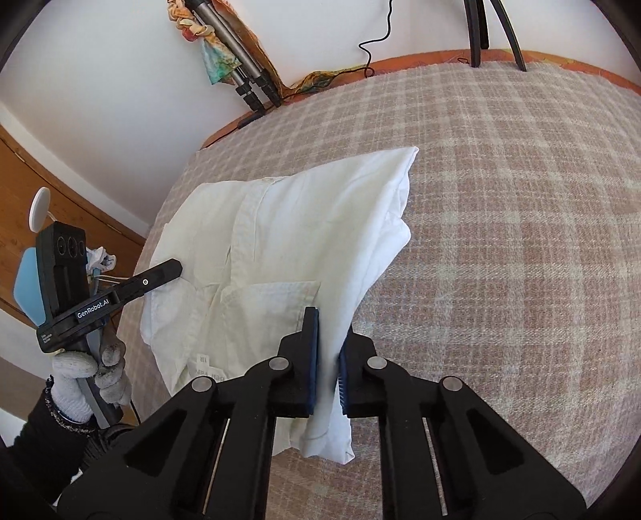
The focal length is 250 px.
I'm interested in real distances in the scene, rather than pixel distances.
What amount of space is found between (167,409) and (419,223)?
0.172m

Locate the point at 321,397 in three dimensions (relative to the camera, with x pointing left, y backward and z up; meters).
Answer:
(0.000, -0.085, -0.057)

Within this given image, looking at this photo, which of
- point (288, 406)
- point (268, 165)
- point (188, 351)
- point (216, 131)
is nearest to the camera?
point (288, 406)

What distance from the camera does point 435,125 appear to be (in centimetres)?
19.7

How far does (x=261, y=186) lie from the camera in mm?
197

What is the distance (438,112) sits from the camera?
0.202 metres

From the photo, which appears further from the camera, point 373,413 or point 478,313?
point 478,313

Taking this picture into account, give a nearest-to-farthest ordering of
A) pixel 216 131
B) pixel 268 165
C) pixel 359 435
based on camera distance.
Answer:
pixel 359 435, pixel 268 165, pixel 216 131

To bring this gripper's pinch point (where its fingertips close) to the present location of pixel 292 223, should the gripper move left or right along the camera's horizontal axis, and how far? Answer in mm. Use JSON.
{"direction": "left", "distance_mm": 21}

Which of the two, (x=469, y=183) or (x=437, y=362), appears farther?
(x=469, y=183)

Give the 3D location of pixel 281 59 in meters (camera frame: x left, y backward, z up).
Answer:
(0.077, -0.358, 0.363)

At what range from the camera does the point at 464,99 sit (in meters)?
0.194

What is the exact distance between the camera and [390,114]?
9.20 inches

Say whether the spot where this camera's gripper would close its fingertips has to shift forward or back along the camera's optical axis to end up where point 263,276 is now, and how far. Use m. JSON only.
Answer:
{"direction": "forward", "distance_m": 0.032}

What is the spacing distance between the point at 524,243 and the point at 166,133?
848 millimetres

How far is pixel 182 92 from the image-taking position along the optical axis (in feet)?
1.451

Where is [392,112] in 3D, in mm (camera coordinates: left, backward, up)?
(-78, -235, 155)

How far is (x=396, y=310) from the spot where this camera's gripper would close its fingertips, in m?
0.046

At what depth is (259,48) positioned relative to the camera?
1.001 feet

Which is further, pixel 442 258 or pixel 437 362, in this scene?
pixel 442 258

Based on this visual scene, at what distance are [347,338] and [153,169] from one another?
104.8cm

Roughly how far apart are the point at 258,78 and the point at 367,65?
0.632ft

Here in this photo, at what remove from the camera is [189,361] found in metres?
0.164

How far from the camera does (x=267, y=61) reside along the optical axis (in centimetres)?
32.9

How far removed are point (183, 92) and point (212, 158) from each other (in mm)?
236

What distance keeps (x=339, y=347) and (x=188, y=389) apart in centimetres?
6.0

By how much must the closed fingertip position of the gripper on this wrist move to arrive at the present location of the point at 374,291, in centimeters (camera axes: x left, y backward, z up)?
(-3.3, -2.6, 1.1)
